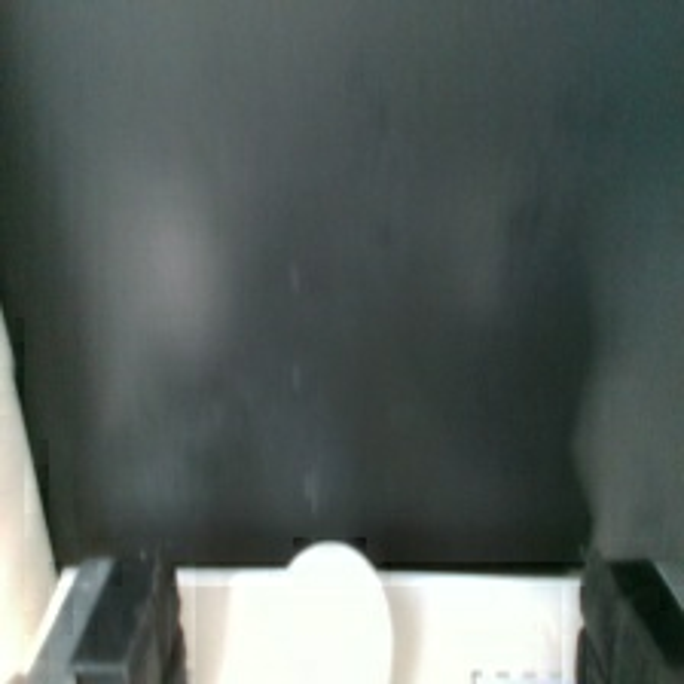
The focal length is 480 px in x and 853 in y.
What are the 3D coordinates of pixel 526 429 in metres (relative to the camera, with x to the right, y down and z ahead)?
(0.039, 0.011, 0.106)

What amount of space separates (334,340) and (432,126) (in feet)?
0.10

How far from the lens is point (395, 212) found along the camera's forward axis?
0.306ft

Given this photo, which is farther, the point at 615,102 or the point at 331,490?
the point at 331,490

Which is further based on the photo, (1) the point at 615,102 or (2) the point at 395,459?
(2) the point at 395,459

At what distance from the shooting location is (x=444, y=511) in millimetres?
111

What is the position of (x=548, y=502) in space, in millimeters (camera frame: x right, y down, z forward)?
(46, 21, 111)

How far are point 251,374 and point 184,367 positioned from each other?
0.046 feet

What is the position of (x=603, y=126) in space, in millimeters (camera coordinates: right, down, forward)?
(47, -22, 89)

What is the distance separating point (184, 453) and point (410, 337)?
0.172 feet

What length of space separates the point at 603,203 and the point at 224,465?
84mm

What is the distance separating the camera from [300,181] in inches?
3.61

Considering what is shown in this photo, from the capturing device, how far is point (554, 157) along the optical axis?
0.09m

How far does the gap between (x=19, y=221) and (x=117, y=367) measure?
0.078 feet

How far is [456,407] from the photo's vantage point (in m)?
0.10

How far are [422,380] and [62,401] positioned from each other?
3.06 inches

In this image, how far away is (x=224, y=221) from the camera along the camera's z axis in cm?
9.4

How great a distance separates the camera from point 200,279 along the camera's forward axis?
9.7cm

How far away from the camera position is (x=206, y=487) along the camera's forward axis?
0.362ft

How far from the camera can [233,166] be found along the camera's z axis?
0.299 ft
